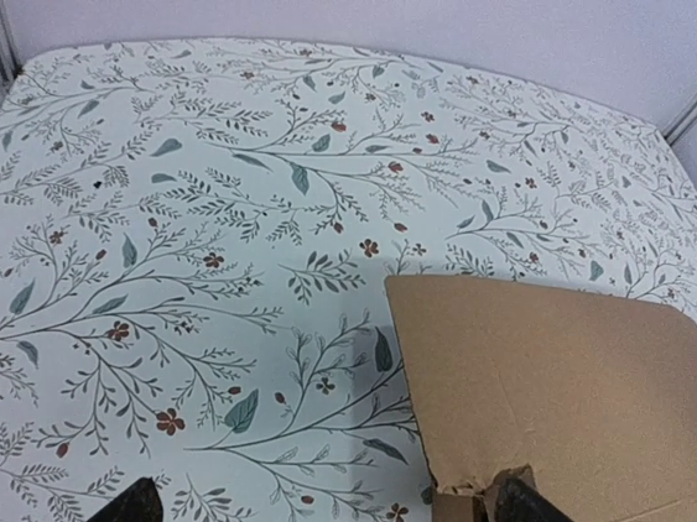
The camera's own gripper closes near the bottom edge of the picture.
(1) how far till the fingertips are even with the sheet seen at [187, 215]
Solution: Around 10.4 in to go.
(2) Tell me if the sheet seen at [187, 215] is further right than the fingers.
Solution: no
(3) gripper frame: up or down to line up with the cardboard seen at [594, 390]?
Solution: Shift down.
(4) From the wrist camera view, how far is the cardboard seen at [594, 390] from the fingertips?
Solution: It measures 8.4 in.
